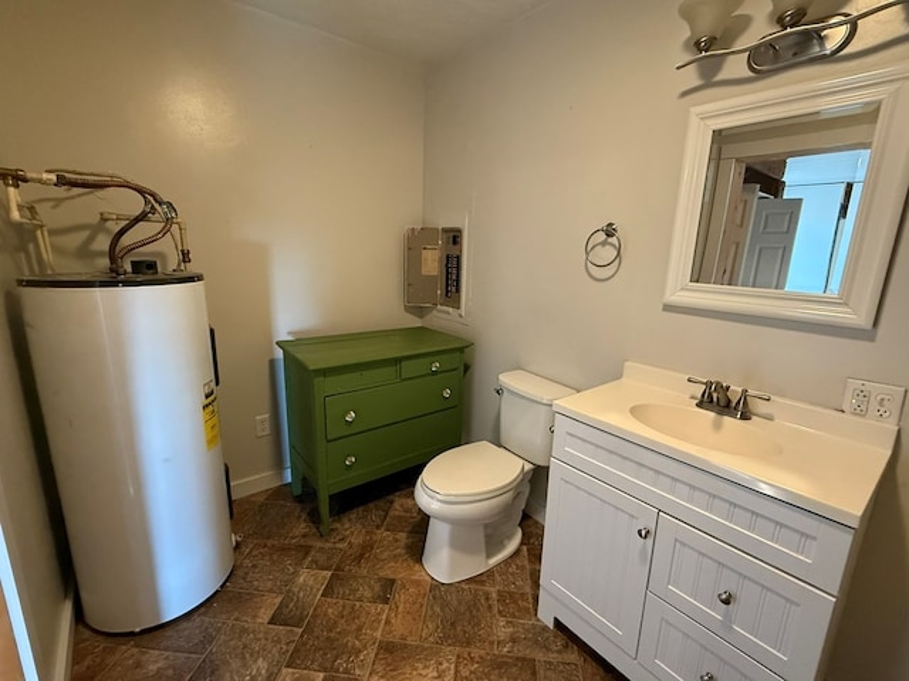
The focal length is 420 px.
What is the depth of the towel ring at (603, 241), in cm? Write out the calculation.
Opposite edges: (608, 222), (608, 268)
Physical span: about 18.6 cm
Apparent span = 268 - 222 = 46 px
Depth = focal length * physical span / apparent span = 420 * 18.6 / 46 = 169.8 cm
